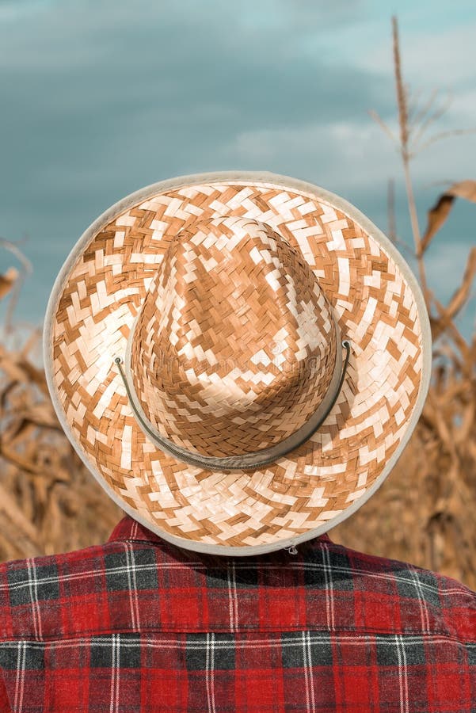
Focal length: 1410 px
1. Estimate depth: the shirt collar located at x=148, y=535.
That's 1.31 m.
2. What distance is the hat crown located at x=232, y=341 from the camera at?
The hat crown located at x=232, y=341 sits about 1.23 m away.
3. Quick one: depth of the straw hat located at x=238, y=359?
About 1.23 m.
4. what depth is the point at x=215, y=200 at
Roughly 1.31 m from the viewpoint.
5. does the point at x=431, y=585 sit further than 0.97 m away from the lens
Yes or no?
yes
